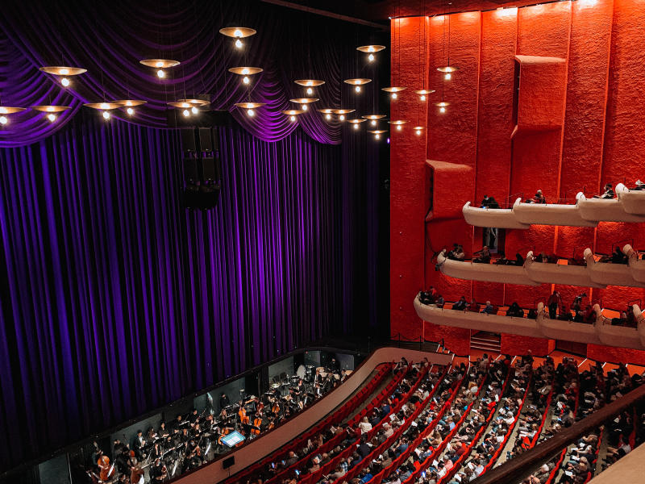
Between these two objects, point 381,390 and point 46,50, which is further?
point 381,390

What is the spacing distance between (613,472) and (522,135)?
13567 mm

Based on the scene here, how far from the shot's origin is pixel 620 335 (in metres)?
11.5

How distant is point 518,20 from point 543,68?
158 cm

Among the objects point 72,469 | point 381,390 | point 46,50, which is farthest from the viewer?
point 381,390

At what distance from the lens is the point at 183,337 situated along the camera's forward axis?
467 inches

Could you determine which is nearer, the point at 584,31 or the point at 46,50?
the point at 46,50

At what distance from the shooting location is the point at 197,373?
39.8ft

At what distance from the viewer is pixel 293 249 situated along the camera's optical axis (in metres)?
14.4

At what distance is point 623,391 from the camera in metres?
10.1

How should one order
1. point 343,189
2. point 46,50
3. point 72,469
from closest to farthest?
point 46,50 → point 72,469 → point 343,189

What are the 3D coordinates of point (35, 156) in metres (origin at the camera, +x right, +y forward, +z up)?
(-5.04, 9.18, 1.50)

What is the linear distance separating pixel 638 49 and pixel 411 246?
7.42 meters

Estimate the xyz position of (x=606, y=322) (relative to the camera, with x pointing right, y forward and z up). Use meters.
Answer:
(6.43, 11.86, -1.82)

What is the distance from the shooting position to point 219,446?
1066 cm

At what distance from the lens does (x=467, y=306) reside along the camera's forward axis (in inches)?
553

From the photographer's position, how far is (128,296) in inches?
422

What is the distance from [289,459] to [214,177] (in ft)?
17.8

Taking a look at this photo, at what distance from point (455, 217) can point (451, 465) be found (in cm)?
798

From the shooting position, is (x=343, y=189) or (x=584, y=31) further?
(x=343, y=189)

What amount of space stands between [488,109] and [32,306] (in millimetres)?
11983

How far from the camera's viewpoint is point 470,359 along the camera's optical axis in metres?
14.8

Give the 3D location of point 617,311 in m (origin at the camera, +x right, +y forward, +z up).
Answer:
(7.65, 13.57, -1.81)
